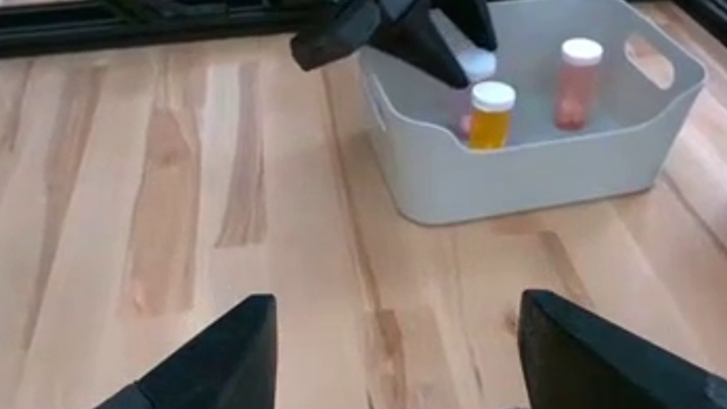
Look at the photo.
Picture the camera frozen in place: which way must the small medicine bottle at pixel (583, 51) move to reach the horizontal centre of the image? -> Left.
Would a 20 cm advance of the gripper leave its fingertips short of the spot where they're even with the small medicine bottle at pixel (583, 51)? Return a boolean. -> True
Would moving the gripper left take it toward the white cap at pixel (493, 93)? Return a boolean. -> False
